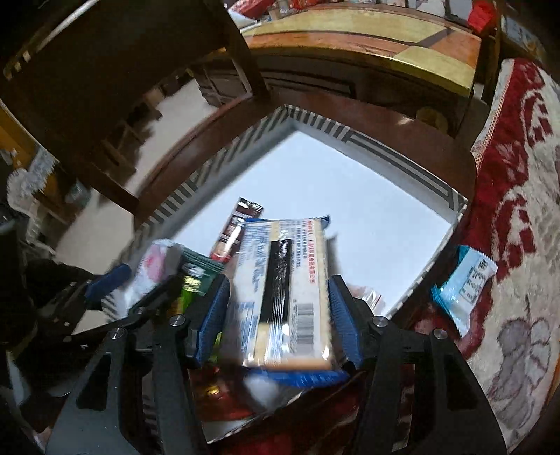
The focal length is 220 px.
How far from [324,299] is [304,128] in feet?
0.680

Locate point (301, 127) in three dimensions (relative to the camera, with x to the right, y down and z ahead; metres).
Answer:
(0.029, -0.124, 0.244)

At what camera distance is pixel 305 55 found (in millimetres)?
420

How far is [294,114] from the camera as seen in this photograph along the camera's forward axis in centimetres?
23.2

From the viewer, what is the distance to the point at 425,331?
0.129m

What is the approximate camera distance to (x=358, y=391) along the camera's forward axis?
13.2 cm

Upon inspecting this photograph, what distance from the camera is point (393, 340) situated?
0.064 metres

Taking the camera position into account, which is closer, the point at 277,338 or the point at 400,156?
the point at 277,338

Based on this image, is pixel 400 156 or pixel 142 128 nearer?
pixel 400 156

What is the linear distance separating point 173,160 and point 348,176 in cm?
29.1

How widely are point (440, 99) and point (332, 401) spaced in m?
0.501

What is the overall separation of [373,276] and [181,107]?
1929 mm

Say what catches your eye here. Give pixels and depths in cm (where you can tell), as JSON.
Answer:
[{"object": "blue-white packet", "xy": [465, 290]}, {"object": "blue-edged cracker pack", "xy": [283, 294], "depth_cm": 11.2}]

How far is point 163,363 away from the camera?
5.4 centimetres

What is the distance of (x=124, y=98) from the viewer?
0.216 meters

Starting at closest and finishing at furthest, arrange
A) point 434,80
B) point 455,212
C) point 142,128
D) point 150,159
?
point 455,212
point 434,80
point 150,159
point 142,128

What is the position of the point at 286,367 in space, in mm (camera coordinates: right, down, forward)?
(4, 65, 87)

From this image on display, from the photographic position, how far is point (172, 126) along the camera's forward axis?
136.2 cm
